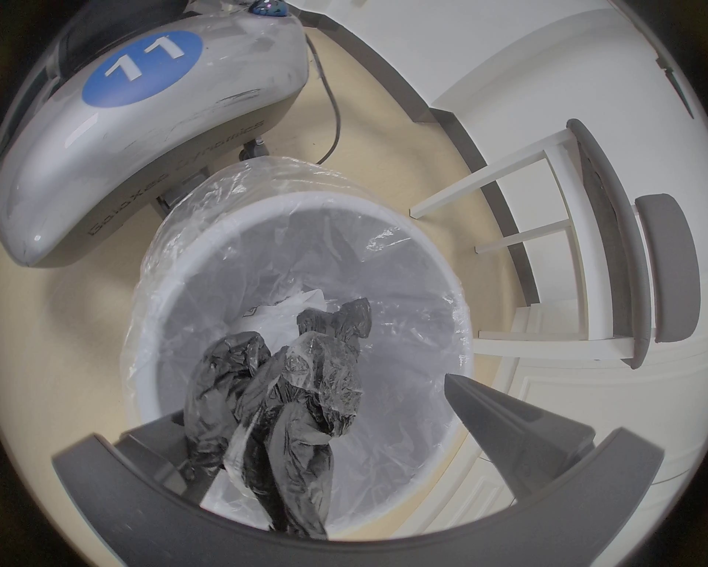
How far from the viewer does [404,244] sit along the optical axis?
0.454ft

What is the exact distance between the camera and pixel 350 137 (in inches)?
17.28

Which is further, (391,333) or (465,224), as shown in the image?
(465,224)

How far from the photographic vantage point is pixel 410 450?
0.414ft

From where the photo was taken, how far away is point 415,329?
0.17m

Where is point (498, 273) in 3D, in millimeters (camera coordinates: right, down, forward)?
(671, -51, 762)

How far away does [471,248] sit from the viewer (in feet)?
2.14

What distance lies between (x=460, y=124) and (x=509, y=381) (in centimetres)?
116.6

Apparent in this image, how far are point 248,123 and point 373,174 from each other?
0.39 m

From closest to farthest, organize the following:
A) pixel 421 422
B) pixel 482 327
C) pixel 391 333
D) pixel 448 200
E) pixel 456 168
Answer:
pixel 421 422 → pixel 391 333 → pixel 448 200 → pixel 482 327 → pixel 456 168

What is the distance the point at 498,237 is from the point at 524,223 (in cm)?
16.9

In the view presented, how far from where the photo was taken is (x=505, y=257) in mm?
846

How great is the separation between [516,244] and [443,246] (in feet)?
2.28

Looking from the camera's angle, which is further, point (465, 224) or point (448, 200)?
point (465, 224)

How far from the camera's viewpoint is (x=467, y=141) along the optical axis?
716 mm

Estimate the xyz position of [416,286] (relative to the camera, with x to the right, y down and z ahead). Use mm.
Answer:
(54, 2, 164)

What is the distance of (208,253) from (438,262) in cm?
14.8

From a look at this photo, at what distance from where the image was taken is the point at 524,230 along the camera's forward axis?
30.67 inches

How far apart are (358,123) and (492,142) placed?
673mm

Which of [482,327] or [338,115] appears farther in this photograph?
[482,327]

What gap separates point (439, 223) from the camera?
1.849 feet

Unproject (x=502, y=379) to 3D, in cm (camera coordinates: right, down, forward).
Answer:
(60.9, 38.9, 61.2)

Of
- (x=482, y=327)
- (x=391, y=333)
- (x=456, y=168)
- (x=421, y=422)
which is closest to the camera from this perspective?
(x=421, y=422)
